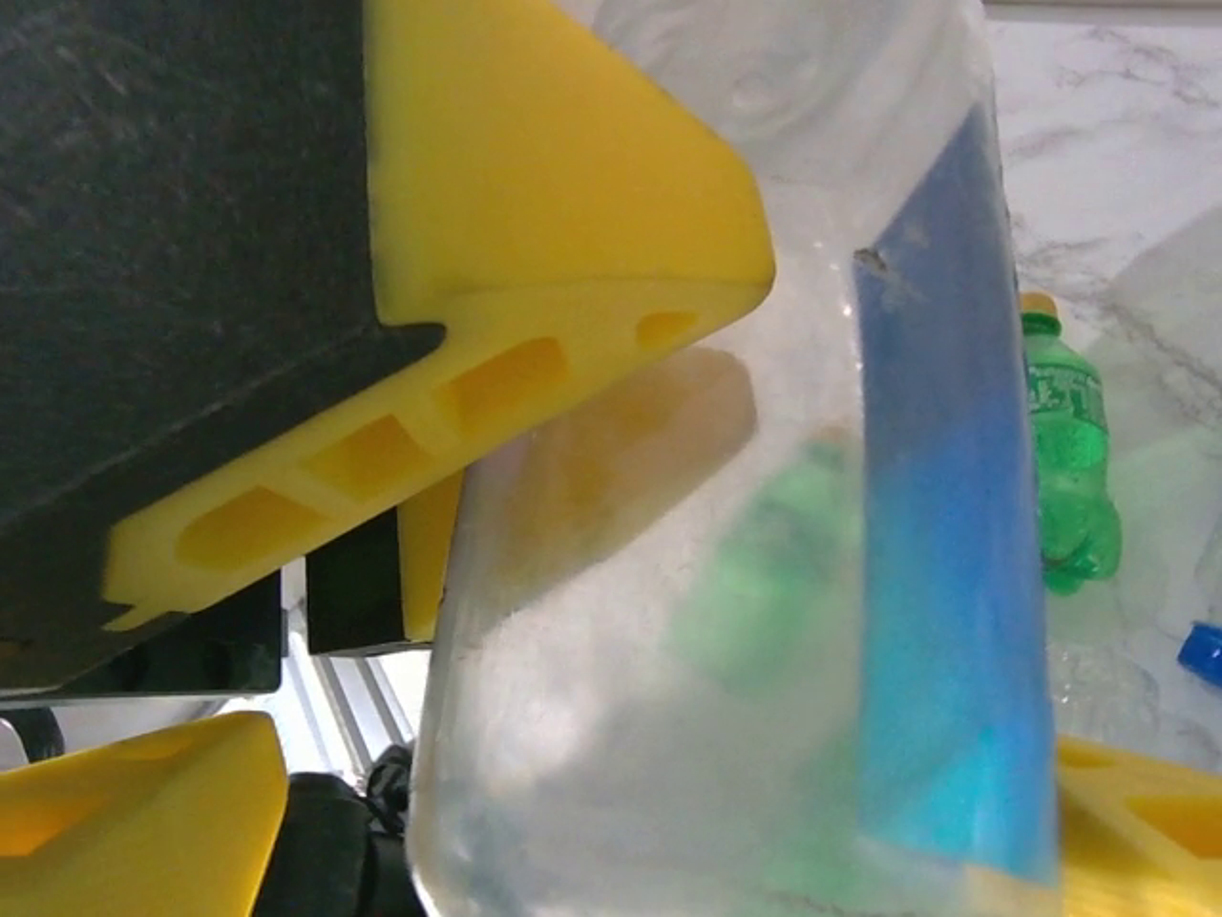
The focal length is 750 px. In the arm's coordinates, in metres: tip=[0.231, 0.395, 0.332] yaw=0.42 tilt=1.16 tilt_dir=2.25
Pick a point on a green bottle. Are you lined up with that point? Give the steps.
Green bottle: pixel (1079, 520)
Where the gripper would land if lowered vertically: (615, 755)
Offset right in the picture ≈ 0.082 m
Offset up in the picture ≈ 0.155 m
Picture right, in the arm's axes = (cos(yaw), sin(yaw)) = (cos(0.42), sin(0.42)) = (0.913, 0.408)
Picture up, in the arm's axes = (-sin(yaw), cos(yaw)) = (-0.408, 0.913)
Move = offset right · picture right + offset up · picture up = 0.082 · (0.913, 0.408) + 0.155 · (-0.408, 0.913) = (0.012, 0.175) m
Target = tip + move = (0.231, 0.395) + (0.012, 0.175) = (0.243, 0.570) m
Length of the move = √(0.012² + 0.175²) = 0.175 m
Lined up (within 0.02 m)? 0.175 ≥ 0.02, so no
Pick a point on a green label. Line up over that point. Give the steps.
Green label: pixel (1072, 390)
Where the gripper would land if lowered vertically: (615, 755)
Offset right in the picture ≈ 0.102 m
Offset up in the picture ≈ 0.218 m
Picture right, in the arm's axes = (cos(yaw), sin(yaw)) = (cos(0.42), sin(0.42)) = (0.913, 0.408)
Picture up, in the arm's axes = (-sin(yaw), cos(yaw)) = (-0.408, 0.913)
Move = offset right · picture right + offset up · picture up = 0.102 · (0.913, 0.408) + 0.218 · (-0.408, 0.913) = (0.004, 0.241) m
Target = tip + move = (0.231, 0.395) + (0.004, 0.241) = (0.235, 0.636) m
Length of the move = √(0.004² + 0.241²) = 0.241 m
Already lined up (within 0.02 m)? 0.241 ≥ 0.02, so no
